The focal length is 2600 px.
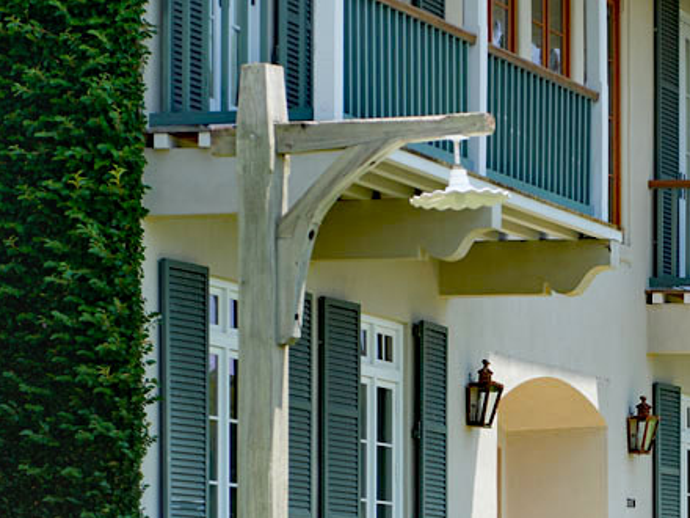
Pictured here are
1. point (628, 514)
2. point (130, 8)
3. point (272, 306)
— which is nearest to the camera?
point (272, 306)

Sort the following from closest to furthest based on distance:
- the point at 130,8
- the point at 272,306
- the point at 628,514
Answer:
the point at 272,306
the point at 130,8
the point at 628,514

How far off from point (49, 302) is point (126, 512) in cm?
129

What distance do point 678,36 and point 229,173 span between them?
29.9 ft

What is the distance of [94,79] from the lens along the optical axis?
15.3 metres

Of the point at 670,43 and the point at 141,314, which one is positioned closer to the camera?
the point at 141,314

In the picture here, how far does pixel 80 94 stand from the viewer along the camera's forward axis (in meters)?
15.3

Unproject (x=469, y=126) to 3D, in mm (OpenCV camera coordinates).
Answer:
(623, -664, 13037)

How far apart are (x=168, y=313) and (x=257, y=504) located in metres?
2.89

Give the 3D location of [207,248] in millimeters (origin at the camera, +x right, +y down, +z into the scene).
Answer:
(-849, -62, 16287)

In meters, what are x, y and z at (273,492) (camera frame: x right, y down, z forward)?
(-0.36, 1.17, 13.10)

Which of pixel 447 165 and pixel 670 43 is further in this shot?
pixel 670 43

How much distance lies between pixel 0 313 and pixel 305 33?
2.70 meters

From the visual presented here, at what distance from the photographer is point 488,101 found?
17575 millimetres

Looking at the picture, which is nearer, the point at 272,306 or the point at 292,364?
the point at 272,306

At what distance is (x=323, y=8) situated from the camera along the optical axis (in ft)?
50.2

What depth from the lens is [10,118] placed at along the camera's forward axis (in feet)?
50.4

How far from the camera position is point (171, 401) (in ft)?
51.7

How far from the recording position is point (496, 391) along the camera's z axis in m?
19.7

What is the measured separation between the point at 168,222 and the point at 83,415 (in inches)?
55.6

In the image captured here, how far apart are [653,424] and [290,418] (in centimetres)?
600

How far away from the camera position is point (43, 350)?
15176mm

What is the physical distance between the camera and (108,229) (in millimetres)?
15234
